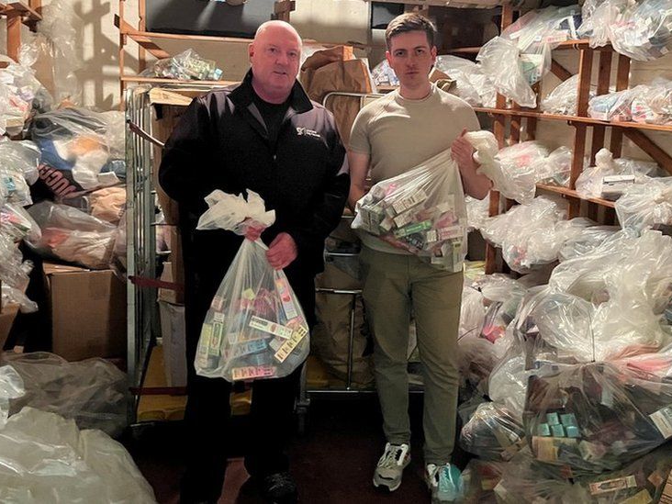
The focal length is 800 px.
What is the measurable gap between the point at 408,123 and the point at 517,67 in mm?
1266

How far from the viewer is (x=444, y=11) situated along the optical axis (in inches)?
181

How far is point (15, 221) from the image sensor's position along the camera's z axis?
141 inches

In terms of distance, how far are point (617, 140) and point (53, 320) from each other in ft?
8.51

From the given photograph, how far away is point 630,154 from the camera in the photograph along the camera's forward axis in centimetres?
336

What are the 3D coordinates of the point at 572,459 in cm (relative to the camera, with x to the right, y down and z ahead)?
(64, 56, 215)

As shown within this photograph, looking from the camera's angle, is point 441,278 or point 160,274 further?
point 160,274

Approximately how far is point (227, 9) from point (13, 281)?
2.33 m

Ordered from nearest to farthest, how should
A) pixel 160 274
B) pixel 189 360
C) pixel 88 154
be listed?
pixel 189 360
pixel 160 274
pixel 88 154

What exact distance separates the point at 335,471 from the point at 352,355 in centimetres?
46

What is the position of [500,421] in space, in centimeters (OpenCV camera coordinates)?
(53, 54, 252)

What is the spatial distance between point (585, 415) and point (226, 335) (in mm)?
1006

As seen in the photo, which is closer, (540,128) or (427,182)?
(427,182)

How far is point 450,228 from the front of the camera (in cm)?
250

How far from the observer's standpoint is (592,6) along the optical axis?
322 cm

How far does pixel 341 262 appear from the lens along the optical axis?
300cm

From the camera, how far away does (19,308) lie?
12.0ft

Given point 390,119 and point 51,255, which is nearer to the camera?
point 390,119

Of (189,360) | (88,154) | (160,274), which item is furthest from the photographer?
(88,154)

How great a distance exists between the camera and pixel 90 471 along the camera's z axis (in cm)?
229

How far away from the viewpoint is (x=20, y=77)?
422 cm

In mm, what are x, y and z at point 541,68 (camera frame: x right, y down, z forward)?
(923, -826, 3556)

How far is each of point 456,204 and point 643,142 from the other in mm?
1093
